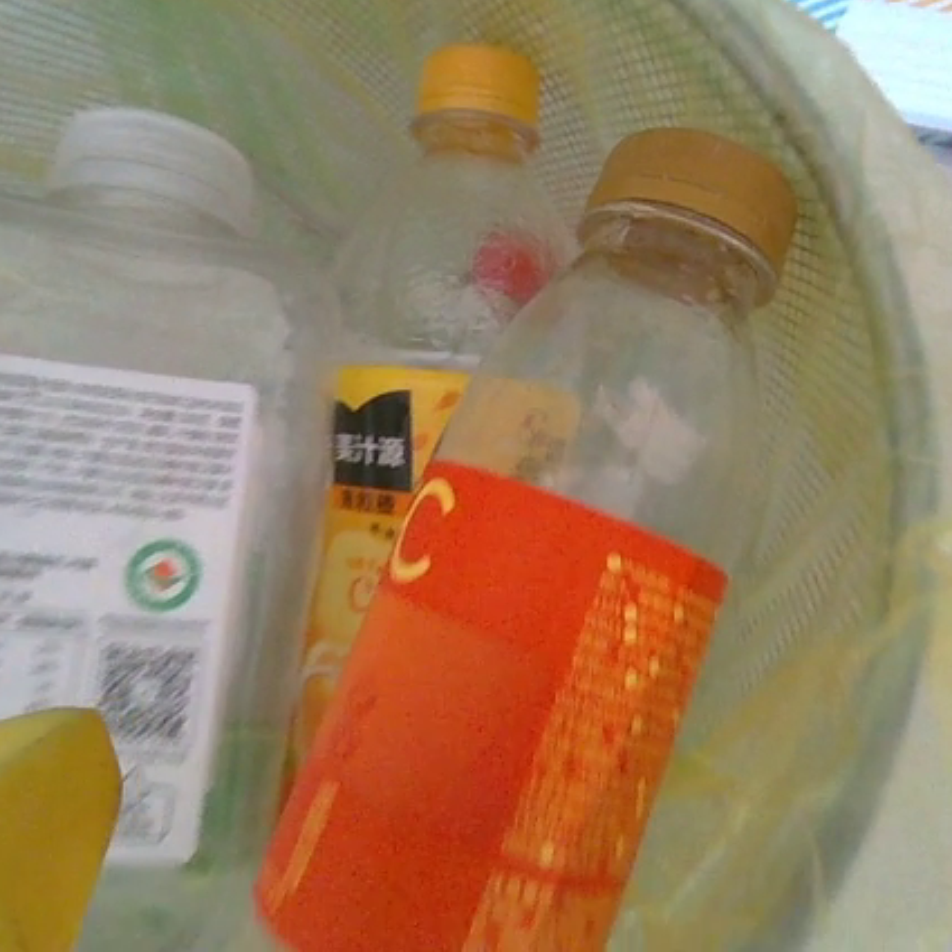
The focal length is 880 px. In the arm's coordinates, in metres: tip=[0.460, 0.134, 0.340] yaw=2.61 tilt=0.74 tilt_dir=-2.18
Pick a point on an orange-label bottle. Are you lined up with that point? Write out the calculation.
Orange-label bottle: pixel (476, 785)
Spot straight below the gripper: (536, 728)
Offset right in the image ≈ -0.008 m
Offset up in the image ≈ -0.008 m
Image right, in the arm's axes = (cos(yaw), sin(yaw)) = (cos(2.61), sin(2.61)) = (-0.862, 0.507)
Image up, in the arm's axes = (-sin(yaw), cos(yaw)) = (-0.507, -0.862)
Move = offset right * image right + offset up * image up = -0.008 * (-0.862, 0.507) + (-0.008) * (-0.507, -0.862) = (0.011, 0.003) m
Goal = tip + move = (0.460, 0.134) + (0.011, 0.003) = (0.471, 0.137) m
Length of the move = sqrt(0.011^2 + 0.003^2) = 0.011 m
Lined up (within 0.02 m)? 0.011 < 0.02, so yes
